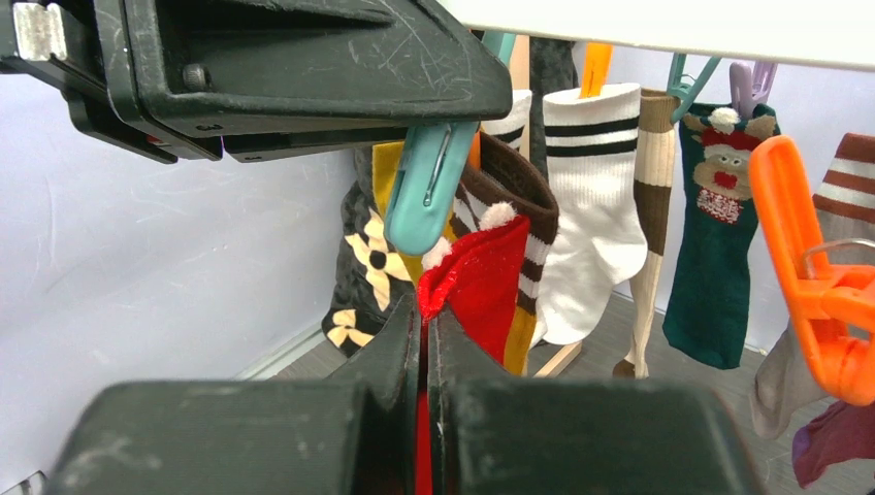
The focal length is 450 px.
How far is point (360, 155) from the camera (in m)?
0.607
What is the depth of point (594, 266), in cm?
41.7
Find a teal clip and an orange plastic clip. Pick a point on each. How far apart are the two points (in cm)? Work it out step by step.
Teal clip: pixel (679, 88), depth ~ 33.0 cm
Orange plastic clip: pixel (596, 62), depth ~ 32.8 cm
Difference in the image plane ~ 6.5 cm
Depth difference = 33.0 - 32.8 = 0.2 cm
Total distance = sqrt(difference in the image plane**2 + depth difference**2) = sqrt(6.5**2 + 0.2**2) = 6.5 cm
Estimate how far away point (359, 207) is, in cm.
65.0
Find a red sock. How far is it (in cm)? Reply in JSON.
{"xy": [472, 283], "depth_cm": 14.3}
